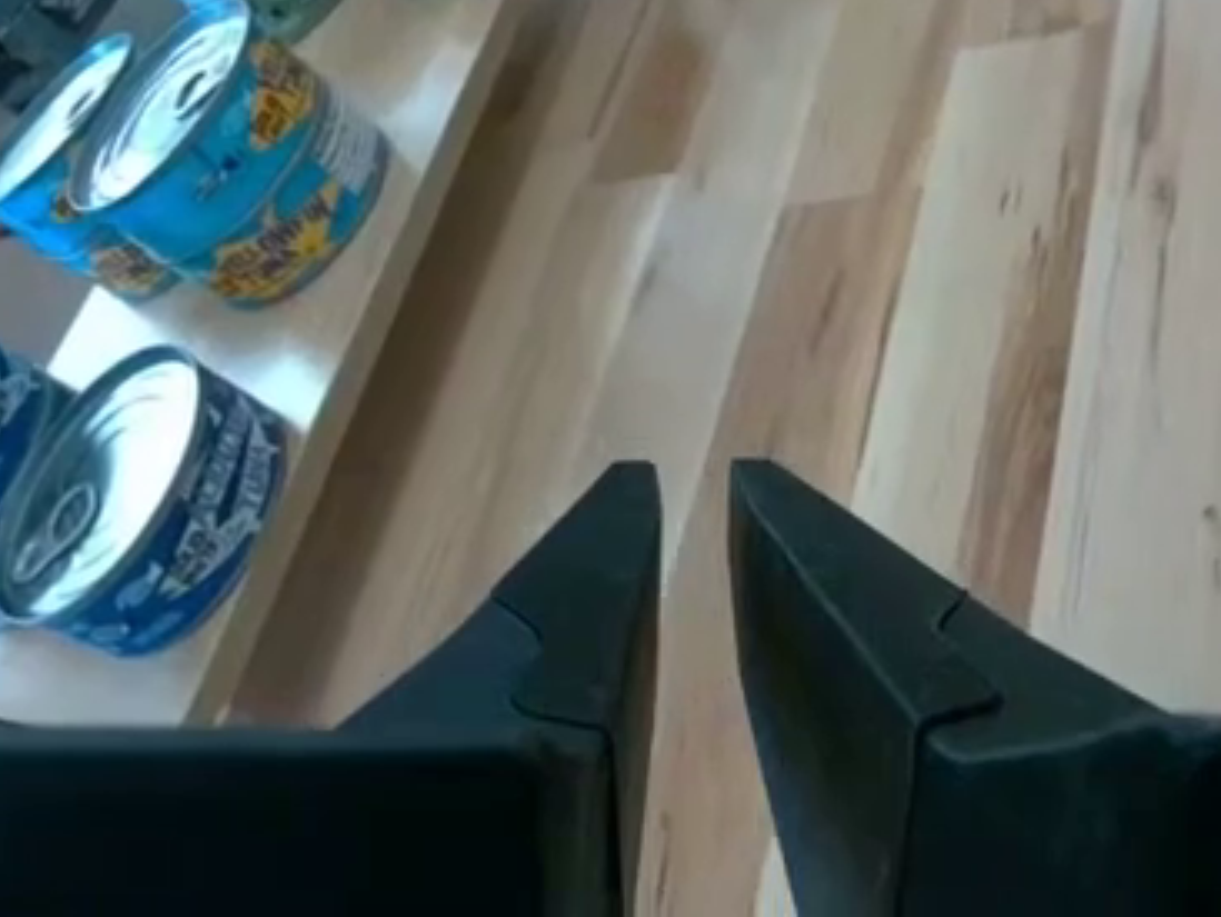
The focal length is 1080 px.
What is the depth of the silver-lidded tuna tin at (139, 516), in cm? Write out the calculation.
True size ≈ 7.6 cm
Endpoints: (67, 632), (225, 380)
Size in the image = √((225 - 67)² + (632 - 380)²) = 297 px
Depth = focal length × true size / size in the image = 1080 × 7.6 / 297 = 27.6 cm
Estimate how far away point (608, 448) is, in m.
0.305
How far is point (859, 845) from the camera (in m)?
0.068
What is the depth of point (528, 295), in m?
0.363
